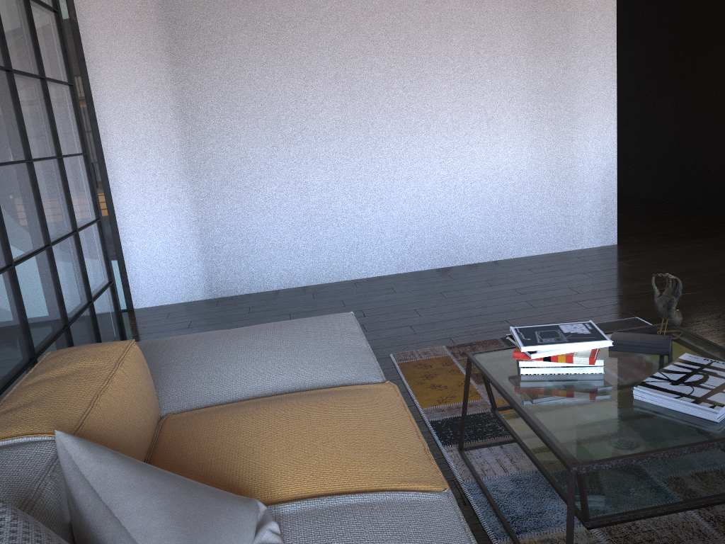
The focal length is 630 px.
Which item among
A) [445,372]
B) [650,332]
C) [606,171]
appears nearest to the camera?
[650,332]

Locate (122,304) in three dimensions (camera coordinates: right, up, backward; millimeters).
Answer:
(-1832, -220, -4799)

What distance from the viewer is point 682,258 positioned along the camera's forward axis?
4615mm

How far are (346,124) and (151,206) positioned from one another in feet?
5.15

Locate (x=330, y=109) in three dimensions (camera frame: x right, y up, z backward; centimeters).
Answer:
(-23, 124, -468)

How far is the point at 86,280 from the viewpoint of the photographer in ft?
10.7

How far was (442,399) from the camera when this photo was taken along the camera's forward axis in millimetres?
2727

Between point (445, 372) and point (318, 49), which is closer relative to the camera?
point (445, 372)

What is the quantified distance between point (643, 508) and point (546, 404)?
34cm

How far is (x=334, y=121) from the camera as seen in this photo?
4707mm

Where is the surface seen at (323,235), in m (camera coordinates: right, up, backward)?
(-0.31, 0.32, -4.89)

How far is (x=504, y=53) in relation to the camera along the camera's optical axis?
15.7 feet

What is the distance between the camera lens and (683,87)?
6.46 meters

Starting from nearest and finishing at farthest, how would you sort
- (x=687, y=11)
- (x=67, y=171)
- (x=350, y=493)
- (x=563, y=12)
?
1. (x=350, y=493)
2. (x=67, y=171)
3. (x=563, y=12)
4. (x=687, y=11)

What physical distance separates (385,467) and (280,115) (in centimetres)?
357

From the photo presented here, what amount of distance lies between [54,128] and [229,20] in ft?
6.02

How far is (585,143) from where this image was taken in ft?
16.5

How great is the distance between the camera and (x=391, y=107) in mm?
4745

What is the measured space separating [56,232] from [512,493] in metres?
2.30

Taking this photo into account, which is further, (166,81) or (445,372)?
(166,81)

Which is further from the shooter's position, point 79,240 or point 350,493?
point 79,240

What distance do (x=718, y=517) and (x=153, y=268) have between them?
157 inches

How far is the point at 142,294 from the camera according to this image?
15.7 feet
